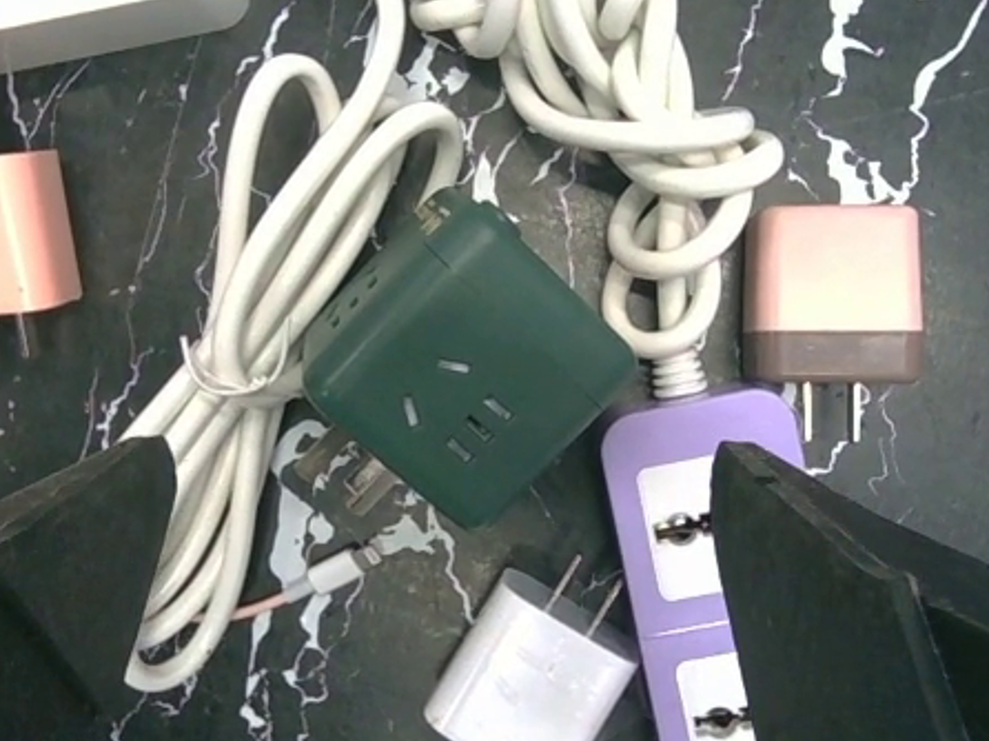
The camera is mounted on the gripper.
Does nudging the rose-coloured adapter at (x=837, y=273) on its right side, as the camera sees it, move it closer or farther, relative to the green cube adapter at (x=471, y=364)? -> closer
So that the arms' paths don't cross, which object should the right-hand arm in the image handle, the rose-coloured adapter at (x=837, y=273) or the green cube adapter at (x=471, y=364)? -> the rose-coloured adapter
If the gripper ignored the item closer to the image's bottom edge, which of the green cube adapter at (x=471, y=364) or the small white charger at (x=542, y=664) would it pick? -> the green cube adapter
